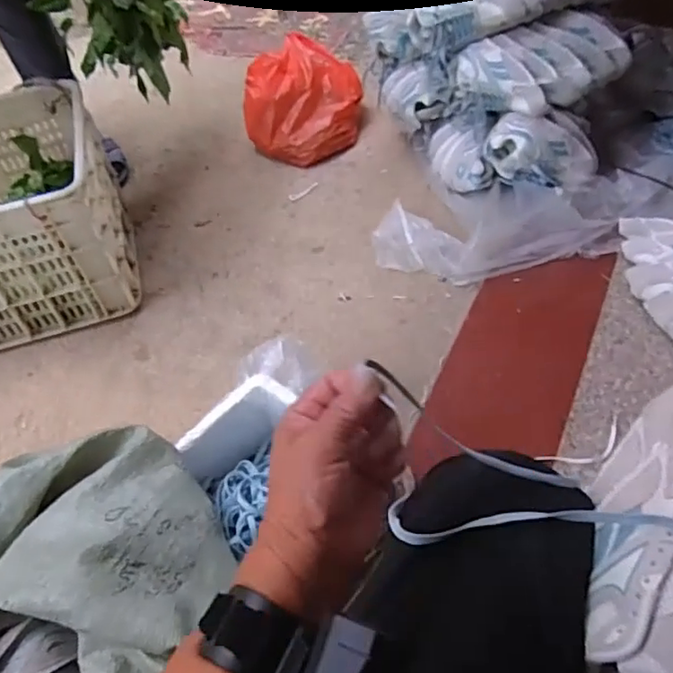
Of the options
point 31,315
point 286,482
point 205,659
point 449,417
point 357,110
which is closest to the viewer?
point 205,659

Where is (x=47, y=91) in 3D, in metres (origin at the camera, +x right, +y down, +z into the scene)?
(-0.564, -0.477, 1.159)

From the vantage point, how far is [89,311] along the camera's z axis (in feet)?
3.76

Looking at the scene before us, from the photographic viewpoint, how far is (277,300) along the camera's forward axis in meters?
1.17

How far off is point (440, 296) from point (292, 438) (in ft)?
2.68

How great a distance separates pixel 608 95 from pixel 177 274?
1.07 metres

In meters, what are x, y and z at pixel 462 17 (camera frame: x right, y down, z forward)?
(0.234, -0.593, 1.105)

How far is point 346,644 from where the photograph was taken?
0.28m

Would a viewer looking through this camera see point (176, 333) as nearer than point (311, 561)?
No

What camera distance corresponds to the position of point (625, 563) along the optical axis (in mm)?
399

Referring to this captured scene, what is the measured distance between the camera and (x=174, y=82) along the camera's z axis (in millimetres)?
1635

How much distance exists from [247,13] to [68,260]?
4.311ft

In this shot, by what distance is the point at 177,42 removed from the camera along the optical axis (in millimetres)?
1352

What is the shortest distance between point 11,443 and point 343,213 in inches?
30.76

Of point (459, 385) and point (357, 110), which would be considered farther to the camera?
point (357, 110)

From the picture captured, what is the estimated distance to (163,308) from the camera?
1.20 metres

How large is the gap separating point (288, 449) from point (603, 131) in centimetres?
132.5

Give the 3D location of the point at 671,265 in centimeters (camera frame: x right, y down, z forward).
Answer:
(57.7, -12.3, 102.3)

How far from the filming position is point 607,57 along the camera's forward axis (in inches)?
44.80

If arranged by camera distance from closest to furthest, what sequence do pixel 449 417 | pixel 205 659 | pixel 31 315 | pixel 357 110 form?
pixel 205 659, pixel 449 417, pixel 31 315, pixel 357 110

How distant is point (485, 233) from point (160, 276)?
67.2 centimetres

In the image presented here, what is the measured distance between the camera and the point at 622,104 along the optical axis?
1385 millimetres
